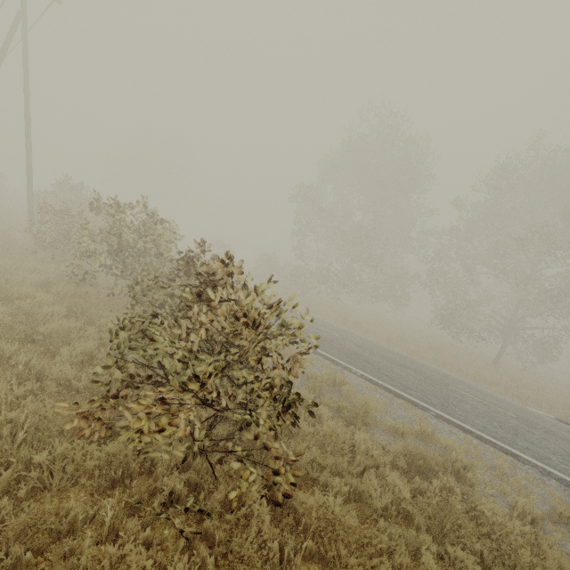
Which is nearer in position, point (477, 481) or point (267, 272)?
point (477, 481)

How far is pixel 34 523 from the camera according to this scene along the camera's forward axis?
264 cm

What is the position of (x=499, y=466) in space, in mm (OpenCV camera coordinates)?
(4785, 4049, 6367)

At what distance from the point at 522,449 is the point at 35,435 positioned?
1091cm

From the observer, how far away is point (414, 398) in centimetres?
916

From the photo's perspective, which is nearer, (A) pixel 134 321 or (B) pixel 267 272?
(A) pixel 134 321

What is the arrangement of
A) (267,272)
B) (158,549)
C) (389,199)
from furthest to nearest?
(267,272) → (389,199) → (158,549)

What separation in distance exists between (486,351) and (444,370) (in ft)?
74.1

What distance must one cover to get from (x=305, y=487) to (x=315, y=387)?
119 inches

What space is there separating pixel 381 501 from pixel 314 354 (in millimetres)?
6570

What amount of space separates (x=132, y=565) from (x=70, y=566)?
53 cm

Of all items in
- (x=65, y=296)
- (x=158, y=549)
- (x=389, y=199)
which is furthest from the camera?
(x=389, y=199)

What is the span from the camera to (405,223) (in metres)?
31.0

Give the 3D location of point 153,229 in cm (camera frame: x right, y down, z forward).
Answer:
(-414, -175, 898)

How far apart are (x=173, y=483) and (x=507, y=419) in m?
11.3

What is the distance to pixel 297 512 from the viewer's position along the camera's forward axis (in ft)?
12.1

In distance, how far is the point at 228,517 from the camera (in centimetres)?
316

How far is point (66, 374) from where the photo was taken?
15.6 ft

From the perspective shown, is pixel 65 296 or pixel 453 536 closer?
pixel 453 536

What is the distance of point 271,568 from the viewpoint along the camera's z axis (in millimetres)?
3055

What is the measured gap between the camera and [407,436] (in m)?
6.80

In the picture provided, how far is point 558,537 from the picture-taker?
4.50 metres

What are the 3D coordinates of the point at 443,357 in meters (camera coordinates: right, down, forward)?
(10.42, 4.76, 18.69)
